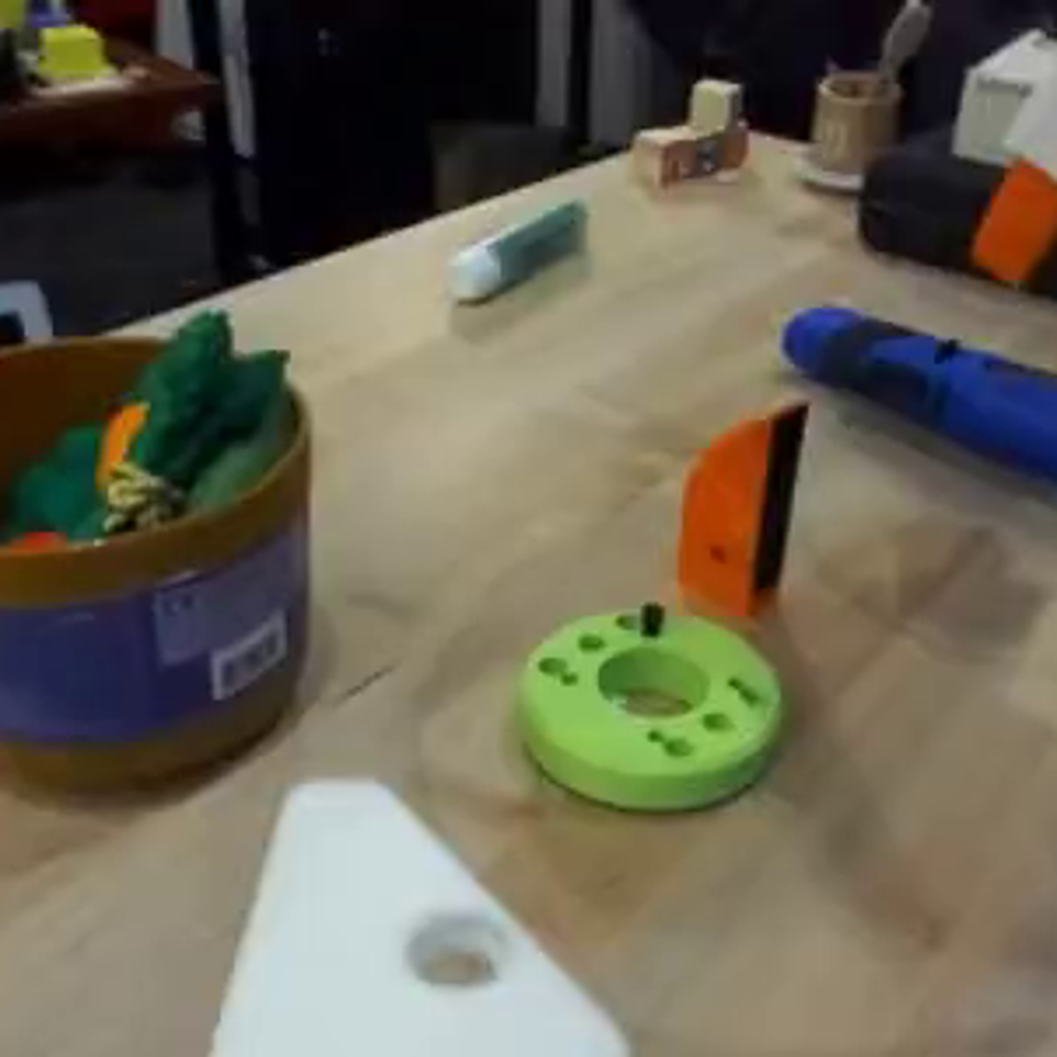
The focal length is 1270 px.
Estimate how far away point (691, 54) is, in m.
1.619
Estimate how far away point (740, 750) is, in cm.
40.7
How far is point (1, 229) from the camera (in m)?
3.235
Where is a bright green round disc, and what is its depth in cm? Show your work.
Pixel: (645, 687)
Endpoints: (519, 710), (782, 710)
Size in pixels = 782 - 519 = 263 px
True size ≈ 8.7 cm
Depth = focal length * true size / size in pixels = 1270 * 8.7 / 263 = 42.0 cm
